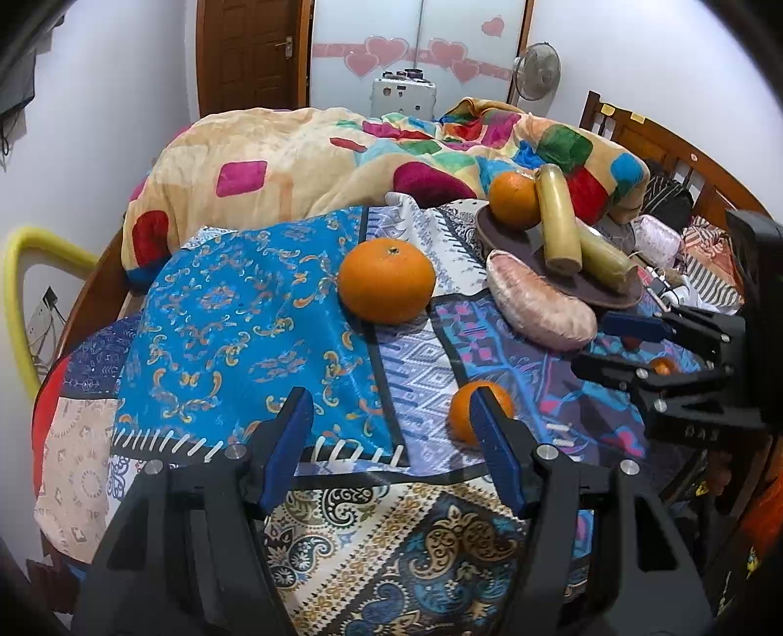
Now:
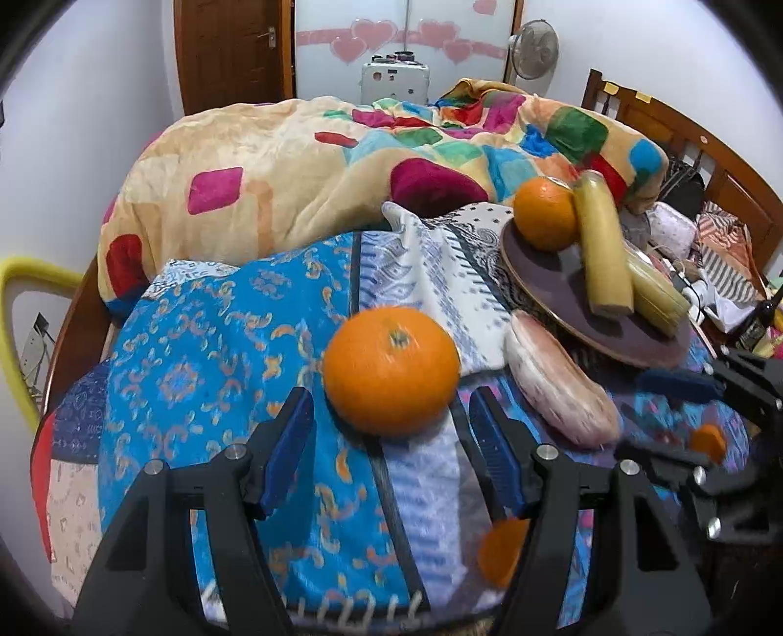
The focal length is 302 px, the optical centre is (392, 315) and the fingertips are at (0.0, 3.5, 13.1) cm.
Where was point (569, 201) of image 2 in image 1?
[532, 188]
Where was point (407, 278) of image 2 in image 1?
[402, 237]
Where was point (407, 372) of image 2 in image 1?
[397, 270]
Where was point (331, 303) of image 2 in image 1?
[344, 247]
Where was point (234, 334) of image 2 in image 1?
[270, 261]
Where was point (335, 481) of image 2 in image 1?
[340, 348]
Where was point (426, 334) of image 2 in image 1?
[413, 252]
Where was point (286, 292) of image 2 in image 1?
[312, 237]
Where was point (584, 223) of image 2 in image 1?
[542, 202]
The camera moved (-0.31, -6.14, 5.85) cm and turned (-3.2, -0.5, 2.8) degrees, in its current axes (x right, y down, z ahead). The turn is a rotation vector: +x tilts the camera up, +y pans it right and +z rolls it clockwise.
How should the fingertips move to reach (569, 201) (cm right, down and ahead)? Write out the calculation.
Same point in image 1: (532, 188)
Lens distortion: too large to triangulate
Depth: about 19.9 cm
Right of the camera: about 14.3 cm
Down from the camera: about -9.2 cm
From the fingertips = (right, down, depth) - fingertips = (14.3, -9.2, 19.9) - (0.0, 3.5, 13.1) = (14.3, -12.7, 6.8) cm
Between the fingers? no
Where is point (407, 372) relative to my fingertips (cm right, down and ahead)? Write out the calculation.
Same point in image 1: (397, 270)
Lens distortion: small
Without the rotation = (397, 270) rotated by (3.2, 0.5, -2.8) degrees = (397, 252)
Disparity in y = 252 - 372 = -120 px
Pixels from centre = 252 - 315 = -63 px
Depth = (focal length * move down - pixels from centre * move ahead) / disparity = (302 * (-6.14) - (-63) * 5.85) / (-120) = (-1854.28 - (-368.55)) / (-120) = -1485.73 / (-120) = 12.4 cm
Right of the camera = (x - centre x) * depth / focal length = (407 - 392) * 12.4 / 302 = 0.6 cm
Down from the camera = (y - centre y) * depth / focal length = (372 - 315) * 12.4 / 302 = 2.3 cm
From the fingertips = (right, down, depth) - fingertips = (0.6, 2.3, 12.4) - (0.0, 3.5, 13.1) = (0.6, -1.2, -0.7) cm
Between the fingers? maybe
